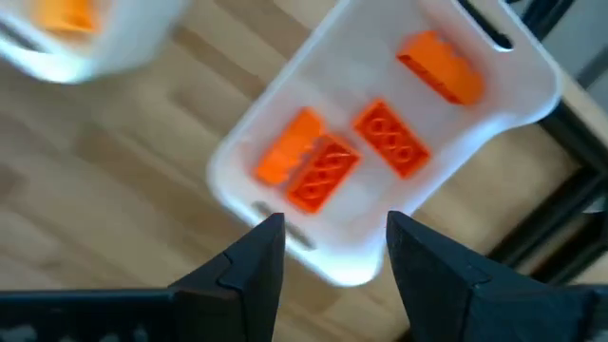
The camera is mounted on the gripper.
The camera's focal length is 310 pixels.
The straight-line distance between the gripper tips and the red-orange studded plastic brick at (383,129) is 153 millimetres.
